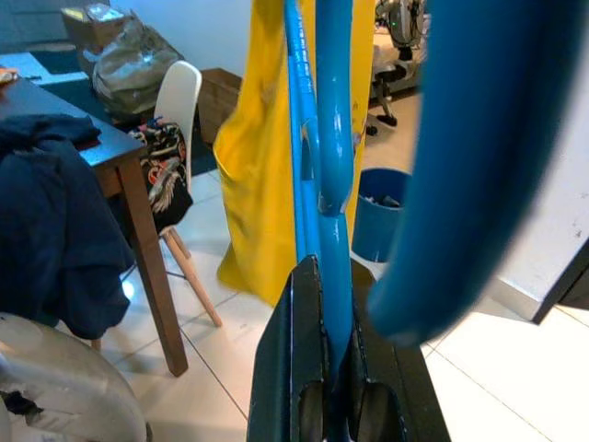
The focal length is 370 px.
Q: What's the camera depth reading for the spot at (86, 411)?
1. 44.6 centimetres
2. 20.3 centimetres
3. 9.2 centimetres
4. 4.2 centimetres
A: 1
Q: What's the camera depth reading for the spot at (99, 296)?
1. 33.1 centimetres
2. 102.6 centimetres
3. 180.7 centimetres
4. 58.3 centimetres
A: 4
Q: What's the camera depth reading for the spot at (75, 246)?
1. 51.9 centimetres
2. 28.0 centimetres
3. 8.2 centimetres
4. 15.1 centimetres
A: 1
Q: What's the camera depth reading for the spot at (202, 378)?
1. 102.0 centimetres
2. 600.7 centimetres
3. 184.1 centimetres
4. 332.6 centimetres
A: 1
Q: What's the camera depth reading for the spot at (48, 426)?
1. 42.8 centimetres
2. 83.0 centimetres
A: 1
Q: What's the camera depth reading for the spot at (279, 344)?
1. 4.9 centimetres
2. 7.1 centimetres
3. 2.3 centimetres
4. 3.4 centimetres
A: 2
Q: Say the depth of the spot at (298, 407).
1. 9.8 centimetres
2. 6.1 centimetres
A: 2
